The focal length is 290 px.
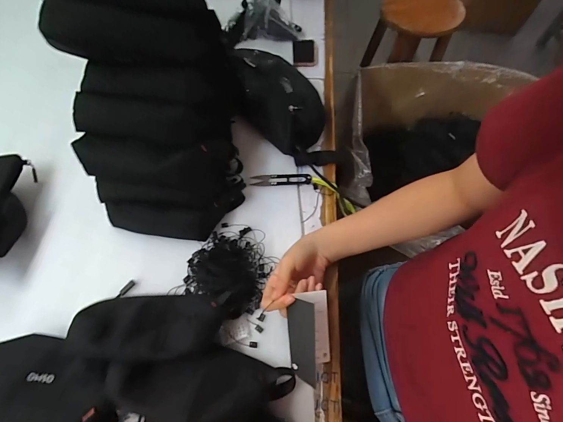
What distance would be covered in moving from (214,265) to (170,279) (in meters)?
0.08

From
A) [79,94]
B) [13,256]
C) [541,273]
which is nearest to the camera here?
[541,273]

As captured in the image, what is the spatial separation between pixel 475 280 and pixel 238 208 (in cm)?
32.9

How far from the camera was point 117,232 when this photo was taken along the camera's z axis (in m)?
0.46

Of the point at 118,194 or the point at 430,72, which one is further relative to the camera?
the point at 430,72

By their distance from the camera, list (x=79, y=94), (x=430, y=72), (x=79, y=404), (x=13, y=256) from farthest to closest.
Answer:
1. (x=430, y=72)
2. (x=13, y=256)
3. (x=79, y=94)
4. (x=79, y=404)

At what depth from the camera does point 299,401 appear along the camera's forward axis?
35.2 centimetres

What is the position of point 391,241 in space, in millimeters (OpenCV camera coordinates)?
(156, 44, 417)

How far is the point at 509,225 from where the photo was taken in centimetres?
23.3

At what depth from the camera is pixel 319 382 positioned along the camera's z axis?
373mm

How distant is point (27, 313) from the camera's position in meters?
0.43

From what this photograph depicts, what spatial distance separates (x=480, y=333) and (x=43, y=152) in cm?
67.0

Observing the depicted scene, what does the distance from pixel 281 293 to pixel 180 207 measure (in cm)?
20.1

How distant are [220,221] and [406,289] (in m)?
0.29

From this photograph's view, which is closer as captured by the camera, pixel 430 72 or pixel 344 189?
pixel 344 189

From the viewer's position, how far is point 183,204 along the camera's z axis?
16.98 inches

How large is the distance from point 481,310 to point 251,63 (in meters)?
0.49

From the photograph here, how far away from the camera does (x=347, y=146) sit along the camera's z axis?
2.469 feet

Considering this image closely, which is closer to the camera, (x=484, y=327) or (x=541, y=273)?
(x=541, y=273)

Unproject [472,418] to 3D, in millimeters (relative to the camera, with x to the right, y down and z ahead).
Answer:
(170, 185, 262)

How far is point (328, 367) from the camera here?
379 mm

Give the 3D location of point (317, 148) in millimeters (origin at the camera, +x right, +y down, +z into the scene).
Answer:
(66, -115, 536)

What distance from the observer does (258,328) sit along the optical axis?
0.39 metres
